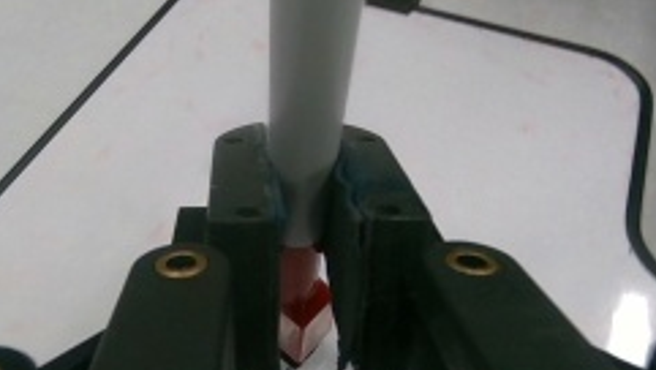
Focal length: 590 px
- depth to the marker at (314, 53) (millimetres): 84
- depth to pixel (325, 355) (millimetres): 132
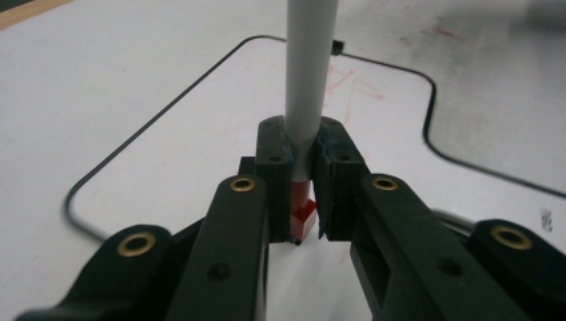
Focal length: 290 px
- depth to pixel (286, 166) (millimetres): 80
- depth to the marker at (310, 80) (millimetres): 79
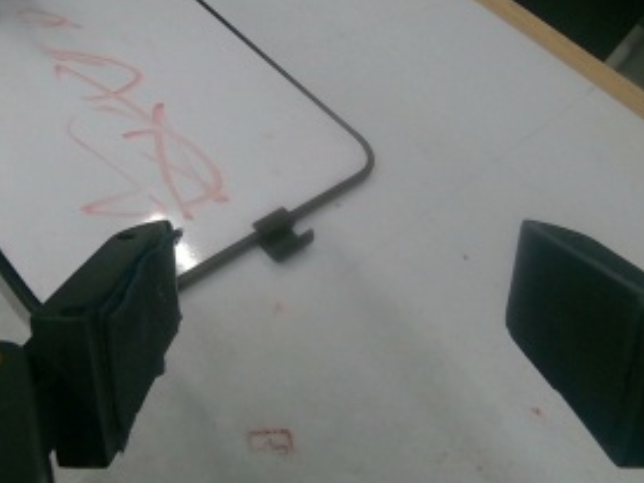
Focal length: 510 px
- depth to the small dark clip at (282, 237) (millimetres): 196
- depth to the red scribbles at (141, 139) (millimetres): 206
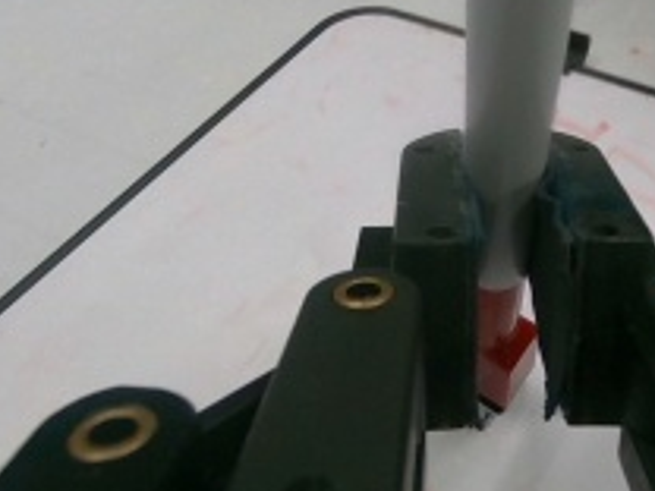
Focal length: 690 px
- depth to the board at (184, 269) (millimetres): 171
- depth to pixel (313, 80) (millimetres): 213
